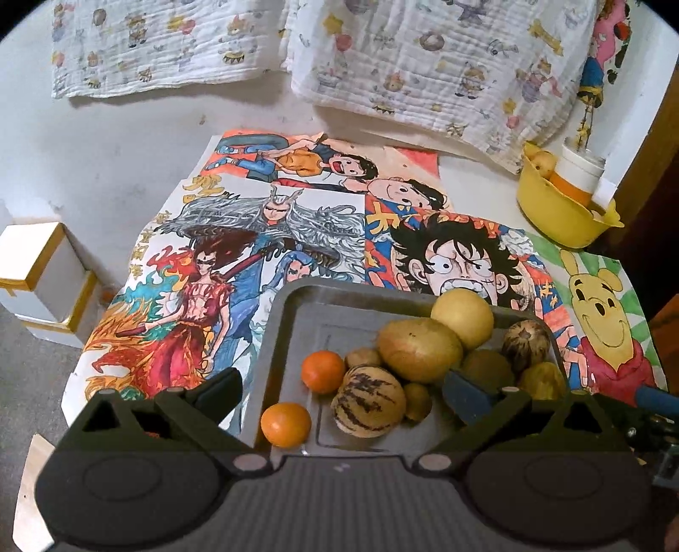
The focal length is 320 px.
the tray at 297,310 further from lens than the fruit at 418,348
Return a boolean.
True
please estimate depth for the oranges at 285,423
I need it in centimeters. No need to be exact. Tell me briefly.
Estimated at 19 centimetres.
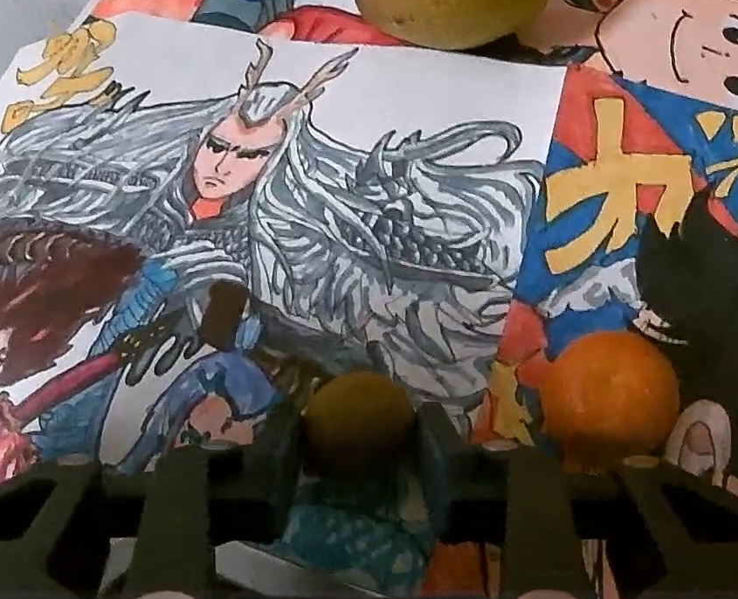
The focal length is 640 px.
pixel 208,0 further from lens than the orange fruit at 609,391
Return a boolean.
True
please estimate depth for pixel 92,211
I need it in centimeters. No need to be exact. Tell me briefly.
Estimated at 22 centimetres.
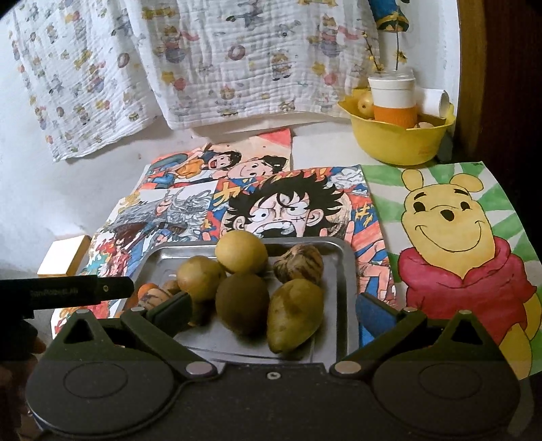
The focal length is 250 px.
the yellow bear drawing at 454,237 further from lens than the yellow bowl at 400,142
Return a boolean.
False
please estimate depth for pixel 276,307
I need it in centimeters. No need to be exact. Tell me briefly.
Estimated at 22 centimetres.
